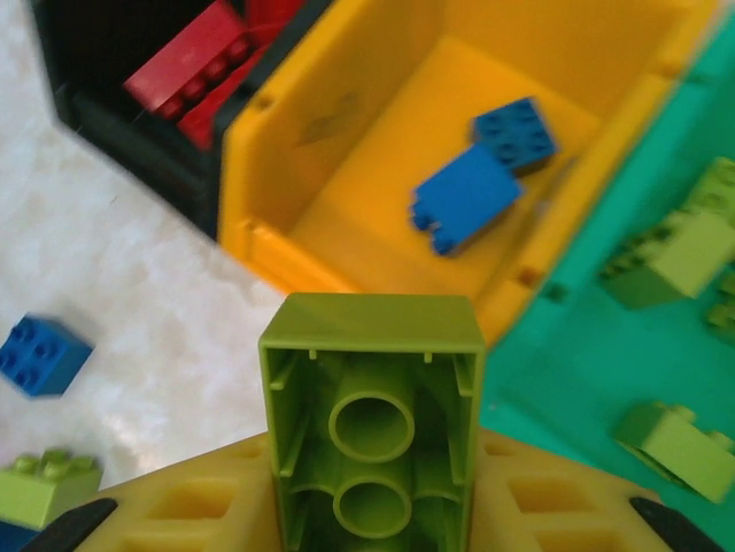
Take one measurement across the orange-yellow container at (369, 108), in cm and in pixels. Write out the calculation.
True span ≈ 12.1 cm
Edge pixels: (317, 23), (589, 206)
Span in pixels = sqrt((589 - 317)^2 + (206 - 23)^2) = 328 px
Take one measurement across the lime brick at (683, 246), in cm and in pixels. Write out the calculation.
True span ≈ 5.2 cm
Edge pixels: (626, 305), (715, 215)
Span in pixels = sqrt((715 - 626)^2 + (305 - 215)^2) = 127 px
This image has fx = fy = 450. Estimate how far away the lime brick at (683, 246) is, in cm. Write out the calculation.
Depth = focal length * true span / span in pixels = 450 * 5.2 / 127 = 18.4 cm
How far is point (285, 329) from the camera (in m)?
0.071
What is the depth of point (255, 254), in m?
0.202
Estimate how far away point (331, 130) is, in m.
0.209
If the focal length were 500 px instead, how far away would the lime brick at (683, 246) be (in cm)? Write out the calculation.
Depth = focal length * true span / span in pixels = 500 * 5.2 / 127 = 20.5 cm
